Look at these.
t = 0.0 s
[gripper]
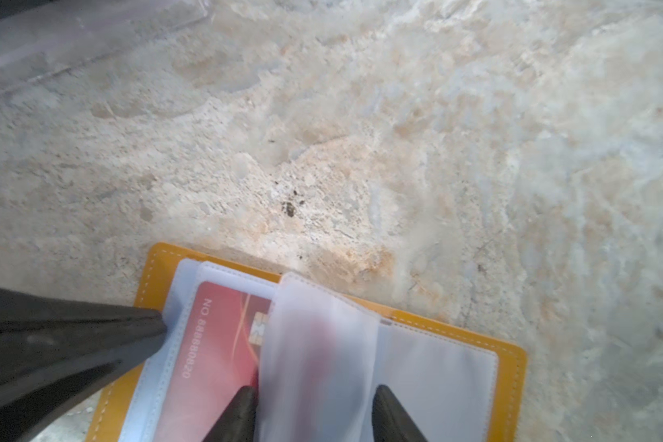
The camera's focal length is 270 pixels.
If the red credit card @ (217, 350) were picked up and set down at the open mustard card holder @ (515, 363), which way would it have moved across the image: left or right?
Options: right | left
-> right
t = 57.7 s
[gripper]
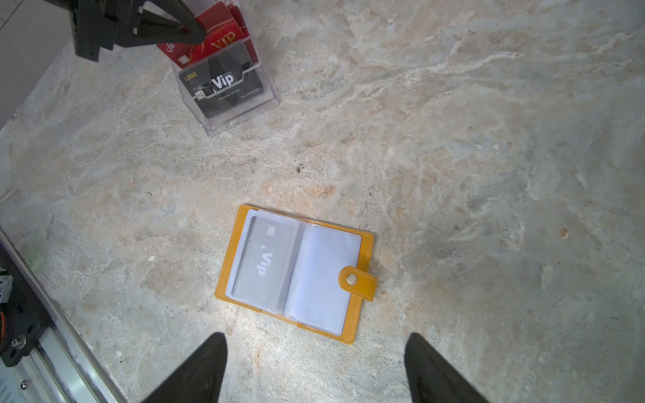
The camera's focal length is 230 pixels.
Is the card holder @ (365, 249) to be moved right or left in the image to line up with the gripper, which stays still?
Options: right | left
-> left
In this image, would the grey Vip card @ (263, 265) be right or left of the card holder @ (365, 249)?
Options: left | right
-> left
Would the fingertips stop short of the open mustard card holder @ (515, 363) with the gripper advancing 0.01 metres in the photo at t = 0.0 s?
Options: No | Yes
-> Yes
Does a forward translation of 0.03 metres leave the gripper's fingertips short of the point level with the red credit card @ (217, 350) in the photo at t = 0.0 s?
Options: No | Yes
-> No
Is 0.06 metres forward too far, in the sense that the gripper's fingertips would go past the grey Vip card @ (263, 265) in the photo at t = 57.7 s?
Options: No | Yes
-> No
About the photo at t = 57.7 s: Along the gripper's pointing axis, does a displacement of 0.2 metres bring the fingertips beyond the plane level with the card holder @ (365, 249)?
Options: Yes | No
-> Yes
